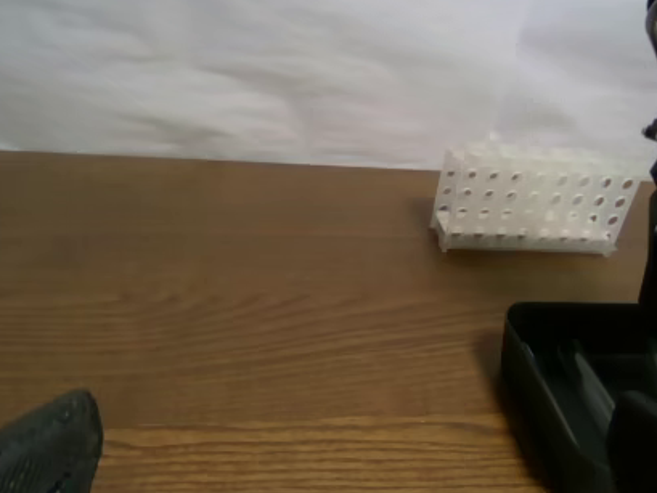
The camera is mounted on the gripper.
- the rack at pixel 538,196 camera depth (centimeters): 48.5
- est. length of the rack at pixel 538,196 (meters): 0.189
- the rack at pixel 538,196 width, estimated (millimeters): 98
